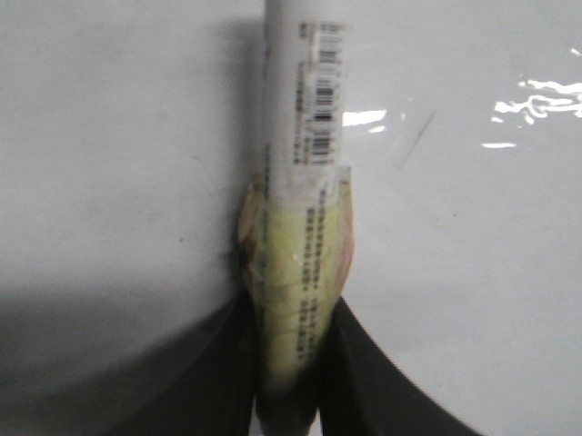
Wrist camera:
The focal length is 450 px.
[request] Is point (45, 273) more distant from the camera than 6 cm? Write 1 for yes and 0 for no.
[reply] 1
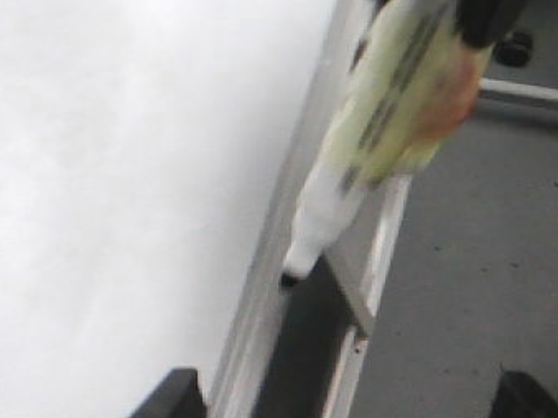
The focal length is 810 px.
[request] Is point (27, 78) more distant from the camera than 20 cm? Write 1 for yes and 0 for no.
[reply] 1
